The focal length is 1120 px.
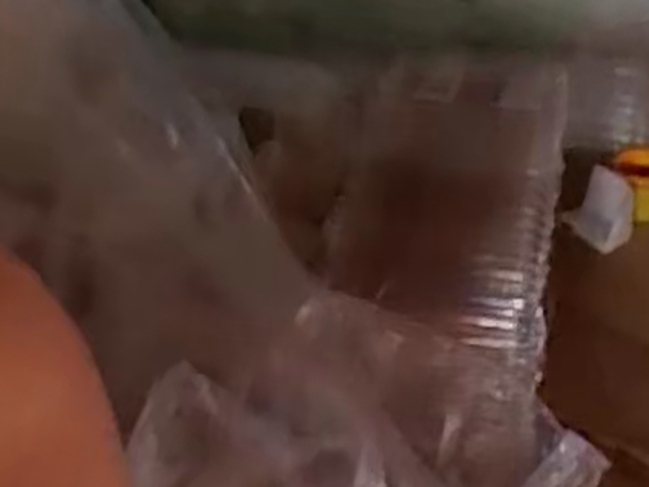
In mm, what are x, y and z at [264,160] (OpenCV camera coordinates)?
(-65, -96, 1358)

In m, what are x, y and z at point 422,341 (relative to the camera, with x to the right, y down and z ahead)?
(0.086, 0.085, 0.972)

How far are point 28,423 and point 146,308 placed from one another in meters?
0.775

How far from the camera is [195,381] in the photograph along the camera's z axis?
0.887m

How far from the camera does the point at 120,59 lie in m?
1.134

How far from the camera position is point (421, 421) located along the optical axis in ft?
3.253

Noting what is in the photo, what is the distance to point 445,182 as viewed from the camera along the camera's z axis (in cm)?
117.2

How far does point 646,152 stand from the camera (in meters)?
1.377

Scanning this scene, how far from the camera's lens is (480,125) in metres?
1.199

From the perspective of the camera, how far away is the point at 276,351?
1053 millimetres

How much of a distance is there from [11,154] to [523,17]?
2.257 feet

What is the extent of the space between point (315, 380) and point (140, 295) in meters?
0.255

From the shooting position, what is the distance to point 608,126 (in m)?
1.394

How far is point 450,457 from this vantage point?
99.3 cm

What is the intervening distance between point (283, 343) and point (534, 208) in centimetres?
27.8

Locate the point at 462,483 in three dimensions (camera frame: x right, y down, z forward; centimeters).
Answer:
(12.4, 21.5, 99.3)
